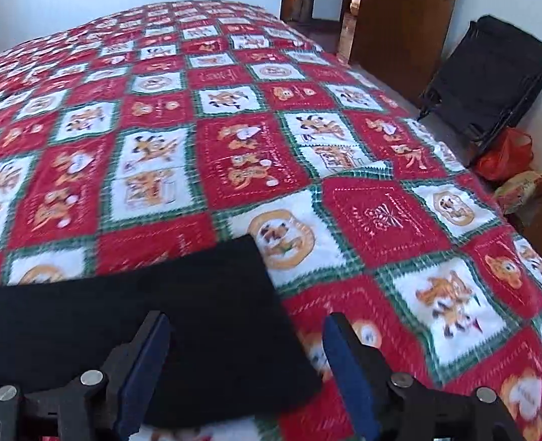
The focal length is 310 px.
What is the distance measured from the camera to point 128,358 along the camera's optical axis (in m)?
0.074

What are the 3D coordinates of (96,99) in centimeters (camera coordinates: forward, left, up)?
(37.3, 24.8, 18.0)

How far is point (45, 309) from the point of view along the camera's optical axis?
170 millimetres

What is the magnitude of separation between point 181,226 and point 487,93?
68.53 inches

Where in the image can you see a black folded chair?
(493, 75)

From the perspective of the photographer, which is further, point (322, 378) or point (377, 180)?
point (377, 180)

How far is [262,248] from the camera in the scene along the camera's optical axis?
22.4 cm

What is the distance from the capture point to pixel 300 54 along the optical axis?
22.08 inches

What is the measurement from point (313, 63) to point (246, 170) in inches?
14.23

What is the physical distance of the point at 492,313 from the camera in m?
0.180

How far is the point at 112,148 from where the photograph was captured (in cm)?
30.4

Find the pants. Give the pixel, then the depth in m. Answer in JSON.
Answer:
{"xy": [190, 316], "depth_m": 0.180}

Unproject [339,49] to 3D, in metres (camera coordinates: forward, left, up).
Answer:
(3.110, -0.819, 1.953)

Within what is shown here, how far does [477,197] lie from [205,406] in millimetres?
339

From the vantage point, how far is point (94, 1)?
1.376 meters

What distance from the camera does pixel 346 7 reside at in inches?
132.93

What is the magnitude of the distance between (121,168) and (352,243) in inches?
9.04

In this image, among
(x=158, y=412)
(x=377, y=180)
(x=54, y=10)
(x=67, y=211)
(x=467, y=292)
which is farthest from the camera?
(x=54, y=10)

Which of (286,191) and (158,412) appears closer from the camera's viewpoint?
(158,412)
